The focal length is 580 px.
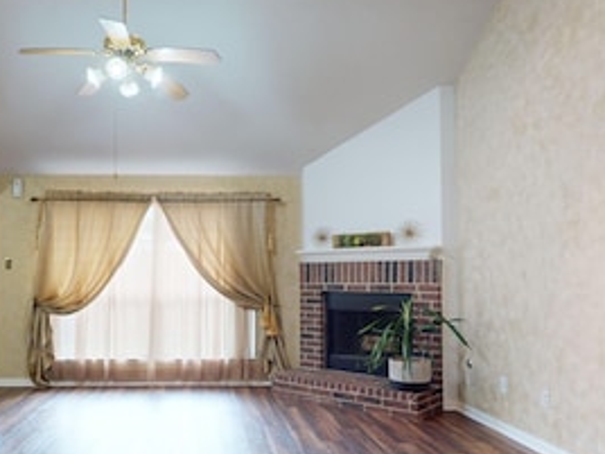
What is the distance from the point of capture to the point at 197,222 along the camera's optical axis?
6.19 m

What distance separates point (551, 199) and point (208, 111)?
2931mm

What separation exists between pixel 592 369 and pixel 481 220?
157 cm

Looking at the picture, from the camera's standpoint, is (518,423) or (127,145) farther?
(127,145)

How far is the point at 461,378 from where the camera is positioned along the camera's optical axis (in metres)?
5.08

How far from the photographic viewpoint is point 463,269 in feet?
16.7

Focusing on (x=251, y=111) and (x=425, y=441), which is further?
(x=251, y=111)

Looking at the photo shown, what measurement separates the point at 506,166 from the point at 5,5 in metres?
3.78

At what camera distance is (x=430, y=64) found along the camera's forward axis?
16.6 feet

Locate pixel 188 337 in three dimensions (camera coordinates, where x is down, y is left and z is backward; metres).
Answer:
(1.21, 1.27, -6.15)

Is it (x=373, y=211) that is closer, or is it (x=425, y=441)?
(x=425, y=441)

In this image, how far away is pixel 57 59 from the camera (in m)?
4.55

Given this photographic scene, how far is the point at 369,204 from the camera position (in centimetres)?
578

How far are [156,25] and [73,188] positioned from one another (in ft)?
7.95

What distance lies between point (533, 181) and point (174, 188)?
359 cm

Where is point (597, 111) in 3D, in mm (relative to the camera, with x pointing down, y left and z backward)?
(-628, -1603, -3603)

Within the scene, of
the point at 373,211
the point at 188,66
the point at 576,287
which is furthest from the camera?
the point at 373,211

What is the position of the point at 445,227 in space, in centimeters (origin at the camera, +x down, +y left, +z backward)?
(2, -116, -518)

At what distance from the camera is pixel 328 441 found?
404 cm

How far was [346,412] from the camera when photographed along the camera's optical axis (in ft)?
16.5

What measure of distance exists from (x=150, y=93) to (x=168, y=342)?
8.66 feet

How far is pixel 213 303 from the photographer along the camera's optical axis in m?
6.22

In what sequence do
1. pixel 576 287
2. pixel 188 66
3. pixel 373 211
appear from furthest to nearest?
1. pixel 373 211
2. pixel 188 66
3. pixel 576 287
